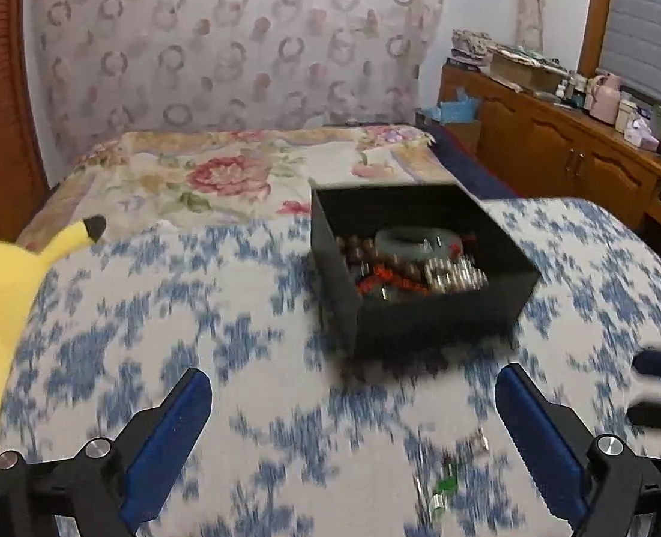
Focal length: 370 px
Okay, how far behind the point at <523, 420> does the wooden cabinet at pixel <595, 148> sit?
A: 1065 millimetres
B: 2281 millimetres
=> A
Could you estimate how far the floral quilt at pixel <235, 178> is from the camera?
A: 1042 millimetres
B: 2085 millimetres
=> A
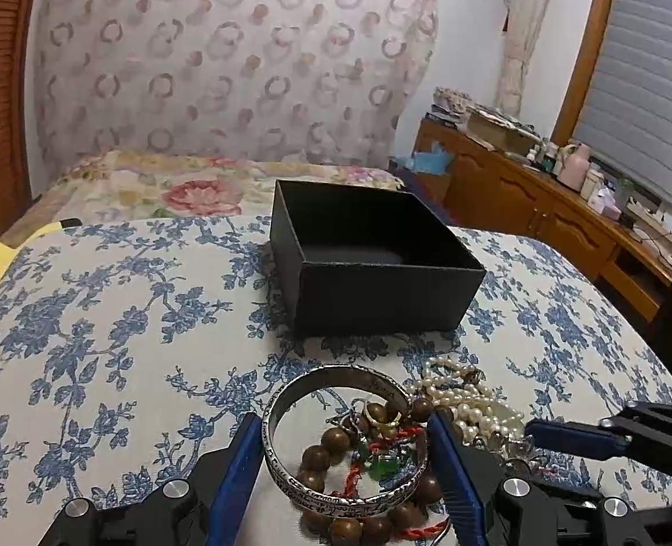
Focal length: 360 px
Okay, how far behind the point at <149, 462> does the wooden sideboard at pixel <551, 206> sit?
A: 1211 millimetres
B: 581 millimetres
=> A
Could you estimate how far the bed at pixel <209, 190> is from the camera?
A: 571 millimetres
B: 299 millimetres
C: 1090 millimetres
=> C
